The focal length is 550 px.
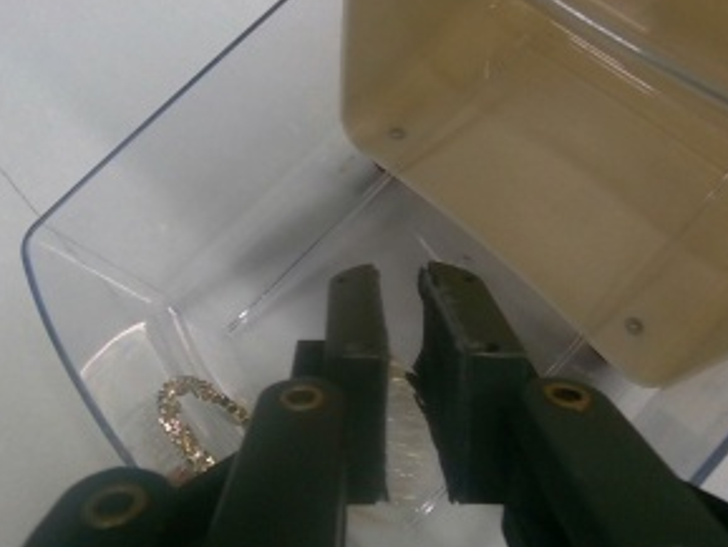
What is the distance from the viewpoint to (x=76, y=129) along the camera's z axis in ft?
0.657

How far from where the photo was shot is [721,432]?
159mm

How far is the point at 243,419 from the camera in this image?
0.502ft

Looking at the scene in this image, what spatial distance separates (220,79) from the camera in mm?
209

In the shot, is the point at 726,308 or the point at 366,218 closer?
the point at 726,308

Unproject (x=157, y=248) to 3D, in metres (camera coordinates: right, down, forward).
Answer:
(-0.068, -0.008, 0.178)

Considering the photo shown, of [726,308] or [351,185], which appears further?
[351,185]

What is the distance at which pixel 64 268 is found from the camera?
0.174m

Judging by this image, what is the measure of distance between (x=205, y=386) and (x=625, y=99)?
0.165m

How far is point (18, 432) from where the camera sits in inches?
5.93

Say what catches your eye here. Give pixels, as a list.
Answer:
- thin gold chain (172, 419)
- clear drawer (89, 273)

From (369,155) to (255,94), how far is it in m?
0.058

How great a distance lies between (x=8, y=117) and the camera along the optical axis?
20.2cm

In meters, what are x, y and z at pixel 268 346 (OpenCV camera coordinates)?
(-0.029, 0.022, 0.165)

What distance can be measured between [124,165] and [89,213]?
0.021 m

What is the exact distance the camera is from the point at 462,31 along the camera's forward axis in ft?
0.617

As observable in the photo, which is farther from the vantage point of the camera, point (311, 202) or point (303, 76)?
point (303, 76)

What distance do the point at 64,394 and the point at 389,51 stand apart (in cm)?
14.1
